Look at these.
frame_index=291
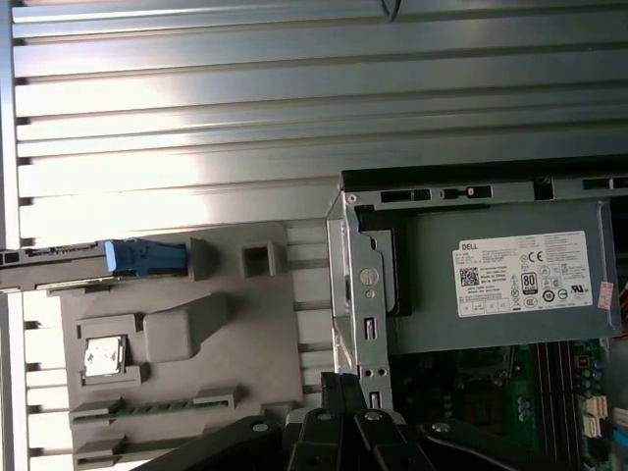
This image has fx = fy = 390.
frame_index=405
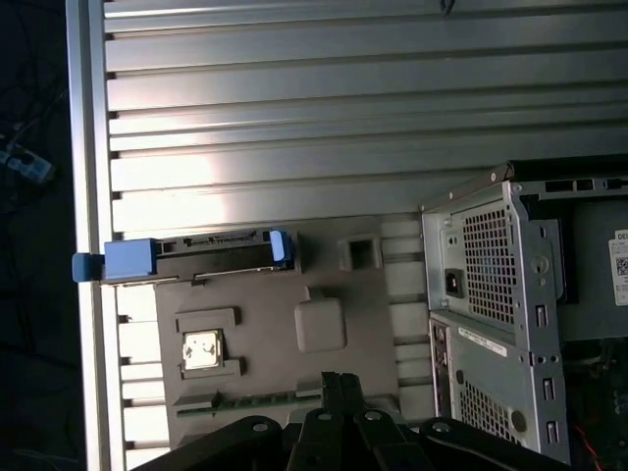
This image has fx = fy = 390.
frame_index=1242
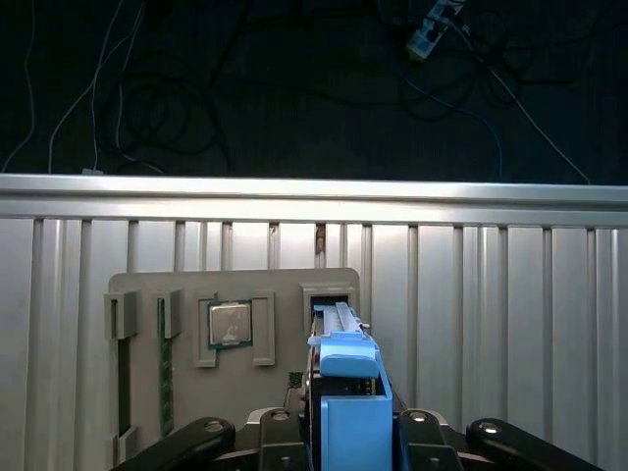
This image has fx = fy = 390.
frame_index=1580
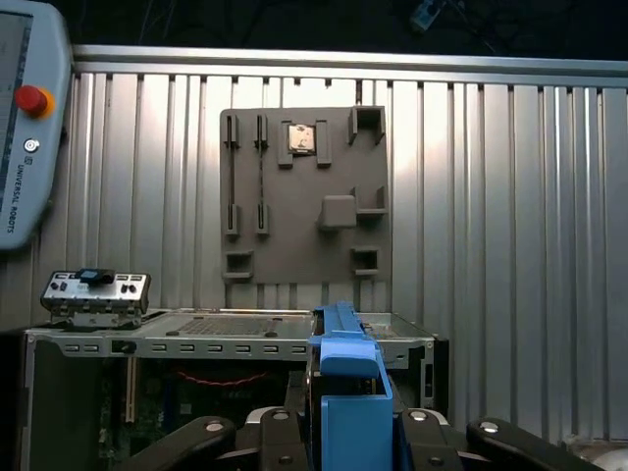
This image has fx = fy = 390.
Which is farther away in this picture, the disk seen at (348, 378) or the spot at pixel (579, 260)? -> the spot at pixel (579, 260)
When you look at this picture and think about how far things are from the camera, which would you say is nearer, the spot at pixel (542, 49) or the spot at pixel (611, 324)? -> the spot at pixel (611, 324)
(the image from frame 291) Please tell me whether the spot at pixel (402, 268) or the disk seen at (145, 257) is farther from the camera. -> the disk seen at (145, 257)
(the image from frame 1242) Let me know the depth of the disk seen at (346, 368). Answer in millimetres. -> 123mm
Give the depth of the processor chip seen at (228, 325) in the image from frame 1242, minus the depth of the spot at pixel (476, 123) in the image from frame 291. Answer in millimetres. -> -74mm
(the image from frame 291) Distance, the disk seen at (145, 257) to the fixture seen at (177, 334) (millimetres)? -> 56mm
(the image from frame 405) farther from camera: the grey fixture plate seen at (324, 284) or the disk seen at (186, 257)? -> the grey fixture plate
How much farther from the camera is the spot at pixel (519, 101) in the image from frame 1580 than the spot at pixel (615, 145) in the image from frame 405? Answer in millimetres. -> 118mm
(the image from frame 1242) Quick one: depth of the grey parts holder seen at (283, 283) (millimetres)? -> 323mm
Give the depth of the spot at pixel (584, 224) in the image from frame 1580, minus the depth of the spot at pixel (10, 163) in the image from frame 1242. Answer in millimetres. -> -668mm
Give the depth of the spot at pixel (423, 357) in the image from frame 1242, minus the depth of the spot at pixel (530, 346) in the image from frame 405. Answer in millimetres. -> 132mm
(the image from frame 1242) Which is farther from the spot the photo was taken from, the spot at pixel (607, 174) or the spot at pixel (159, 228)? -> the spot at pixel (607, 174)
